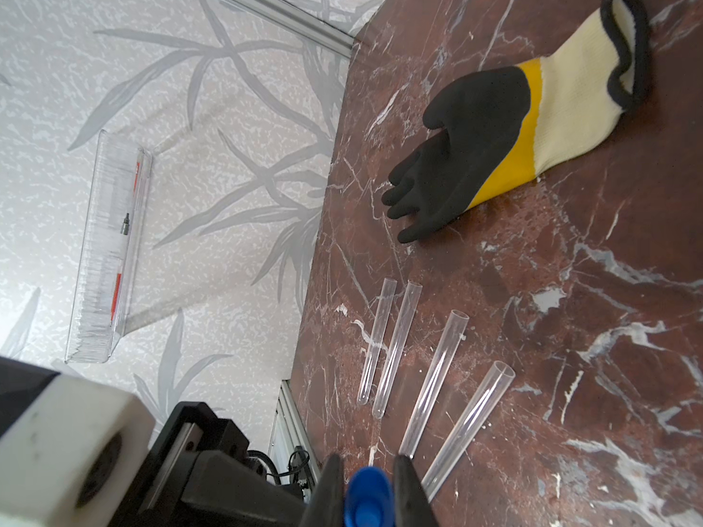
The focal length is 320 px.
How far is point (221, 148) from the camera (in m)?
0.64
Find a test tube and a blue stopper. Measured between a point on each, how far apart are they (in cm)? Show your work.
Test tube: at (412, 289), depth ≈ 33.8 cm
Blue stopper: at (368, 511), depth ≈ 7.9 cm
Difference in the image plane ≈ 6.7 cm
Depth difference = 33.8 - 7.9 = 25.9 cm
Straight-line distance = √(difference in the image plane² + depth difference²) = √(6.7² + 25.9²) = 26.8 cm
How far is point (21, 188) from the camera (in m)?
0.54
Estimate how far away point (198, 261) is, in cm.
66.8
